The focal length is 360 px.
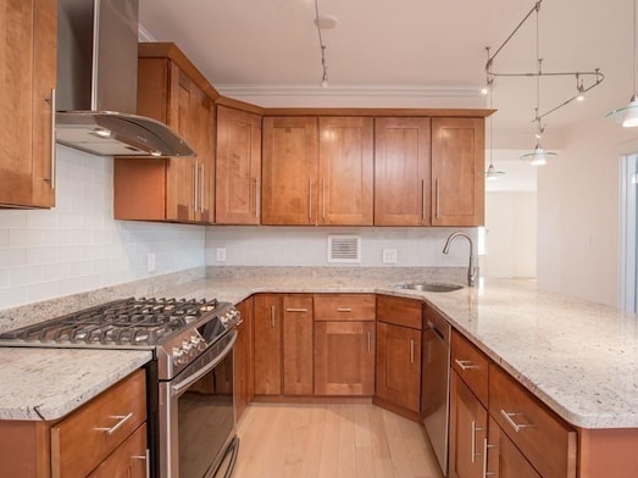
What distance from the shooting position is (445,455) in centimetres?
173

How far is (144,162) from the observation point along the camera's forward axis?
207 cm

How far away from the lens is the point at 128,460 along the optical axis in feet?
3.77

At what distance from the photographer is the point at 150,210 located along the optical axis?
206 centimetres

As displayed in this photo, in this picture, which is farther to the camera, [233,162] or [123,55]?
[233,162]

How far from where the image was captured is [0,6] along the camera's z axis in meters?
1.01

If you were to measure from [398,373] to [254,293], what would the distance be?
45.0 inches

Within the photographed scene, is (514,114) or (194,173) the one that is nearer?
(194,173)

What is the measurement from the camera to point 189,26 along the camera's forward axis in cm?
233

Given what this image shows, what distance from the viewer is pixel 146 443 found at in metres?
1.24

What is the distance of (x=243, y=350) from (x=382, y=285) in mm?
1097

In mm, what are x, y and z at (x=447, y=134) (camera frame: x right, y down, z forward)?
(1018, -824, 2804)

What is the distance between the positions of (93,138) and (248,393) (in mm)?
1819

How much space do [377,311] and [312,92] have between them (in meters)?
1.95

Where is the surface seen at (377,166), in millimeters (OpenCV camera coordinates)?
(471, -575, 2849)

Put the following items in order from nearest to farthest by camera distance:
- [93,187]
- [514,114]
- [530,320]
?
[530,320] → [93,187] → [514,114]

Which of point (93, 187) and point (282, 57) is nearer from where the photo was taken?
point (93, 187)

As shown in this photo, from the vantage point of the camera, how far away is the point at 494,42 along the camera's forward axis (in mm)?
2357

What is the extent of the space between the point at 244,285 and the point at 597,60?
3.13 m

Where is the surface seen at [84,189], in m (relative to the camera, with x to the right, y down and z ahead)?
(-1.17, -0.25, 1.91)

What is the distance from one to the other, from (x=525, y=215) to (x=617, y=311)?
28.4 feet

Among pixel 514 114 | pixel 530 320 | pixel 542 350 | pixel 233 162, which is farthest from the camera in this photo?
pixel 514 114

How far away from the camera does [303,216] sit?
2.89 metres
